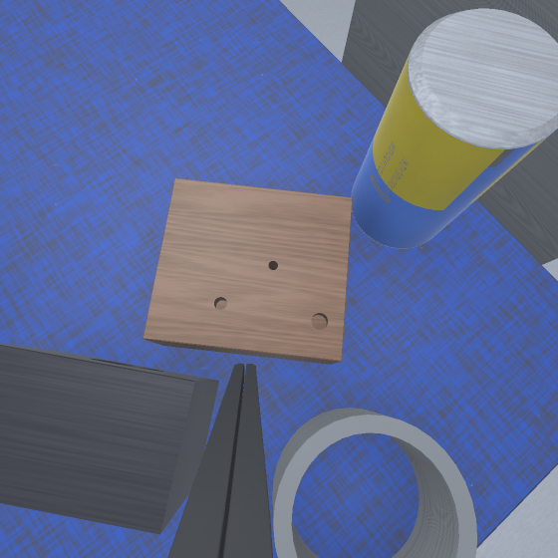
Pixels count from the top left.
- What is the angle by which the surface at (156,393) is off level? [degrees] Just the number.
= 0
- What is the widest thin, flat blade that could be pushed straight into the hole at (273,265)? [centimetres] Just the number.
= 0.5
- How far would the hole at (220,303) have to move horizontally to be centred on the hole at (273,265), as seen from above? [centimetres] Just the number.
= 3.5
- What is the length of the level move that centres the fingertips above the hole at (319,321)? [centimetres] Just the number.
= 4.5
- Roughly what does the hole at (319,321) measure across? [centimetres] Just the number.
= 0.9
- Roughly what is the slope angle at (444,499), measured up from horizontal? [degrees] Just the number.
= 90
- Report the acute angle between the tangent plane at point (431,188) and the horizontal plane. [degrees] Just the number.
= 90
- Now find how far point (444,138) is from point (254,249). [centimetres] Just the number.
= 10.9
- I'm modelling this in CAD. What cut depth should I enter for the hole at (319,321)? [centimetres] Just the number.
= 0.7
